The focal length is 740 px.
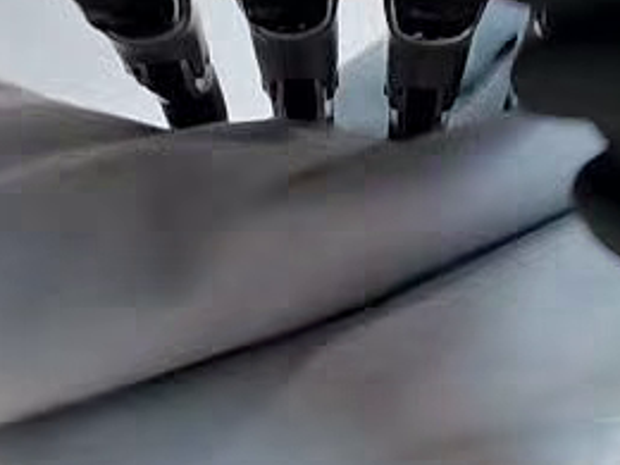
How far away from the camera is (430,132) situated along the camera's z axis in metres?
0.15

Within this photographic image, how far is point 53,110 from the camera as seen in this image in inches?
6.22

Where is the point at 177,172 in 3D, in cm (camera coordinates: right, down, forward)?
(-2.3, -1.0, 13.8)

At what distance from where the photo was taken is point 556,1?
0.229 feet

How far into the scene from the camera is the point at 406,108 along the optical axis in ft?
0.53

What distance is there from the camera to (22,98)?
167 millimetres

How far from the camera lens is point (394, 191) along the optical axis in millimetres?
133

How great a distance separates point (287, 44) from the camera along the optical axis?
6.08 inches

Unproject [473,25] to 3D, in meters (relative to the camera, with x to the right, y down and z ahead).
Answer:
(0.032, -0.040, 0.148)

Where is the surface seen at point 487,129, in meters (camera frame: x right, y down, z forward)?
(0.032, -0.018, 0.136)

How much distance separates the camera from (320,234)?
0.431 ft

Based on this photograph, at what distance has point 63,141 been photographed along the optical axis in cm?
14.8
